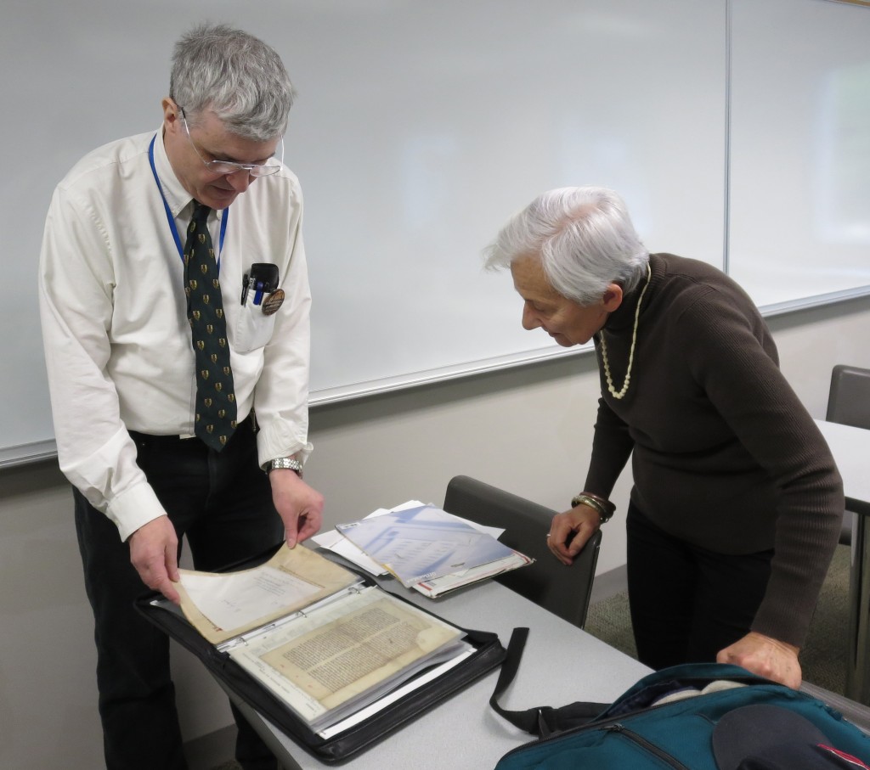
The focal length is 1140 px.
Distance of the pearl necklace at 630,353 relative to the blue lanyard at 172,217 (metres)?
~0.75 m.
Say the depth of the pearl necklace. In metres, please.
~1.76 m.
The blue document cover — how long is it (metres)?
~0.29 m.
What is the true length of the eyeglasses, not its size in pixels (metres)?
~0.14 m.
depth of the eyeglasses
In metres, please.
~1.68 m.
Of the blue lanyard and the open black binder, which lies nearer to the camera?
The open black binder.
